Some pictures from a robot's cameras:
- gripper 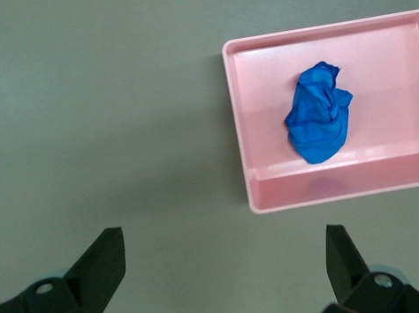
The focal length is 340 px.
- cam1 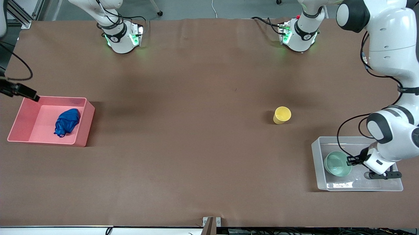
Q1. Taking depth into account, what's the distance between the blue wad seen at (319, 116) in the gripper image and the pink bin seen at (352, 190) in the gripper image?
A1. About 121 mm.

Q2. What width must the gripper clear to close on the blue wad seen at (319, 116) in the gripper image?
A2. About 90 mm.

